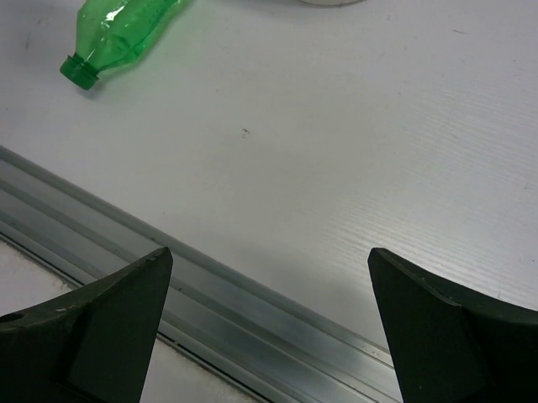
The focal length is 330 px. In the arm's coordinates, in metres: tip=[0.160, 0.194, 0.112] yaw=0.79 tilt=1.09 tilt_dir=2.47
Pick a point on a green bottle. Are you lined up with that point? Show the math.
Green bottle: pixel (116, 29)
Where the gripper would land if lowered vertically: (303, 267)
Error right in the image ≈ -0.164 m
Error up in the image ≈ 0.223 m
Image right, in the arm's axes = (cos(yaw), sin(yaw)) = (cos(0.79), sin(0.79)) = (0.704, 0.710)
Image up, in the arm's axes = (-sin(yaw), cos(yaw)) = (-0.710, 0.704)
Move = error right × image right + error up × image up = -0.164 × (0.704, 0.710) + 0.223 × (-0.710, 0.704) = (-0.274, 0.041) m
Goal = tip + move = (0.160, 0.194) + (-0.274, 0.041) = (-0.114, 0.235) m
Length of the move = √((-0.274)² + 0.041²) = 0.277 m
Lined up (within 0.02 m)? 0.277 ≥ 0.02, so no
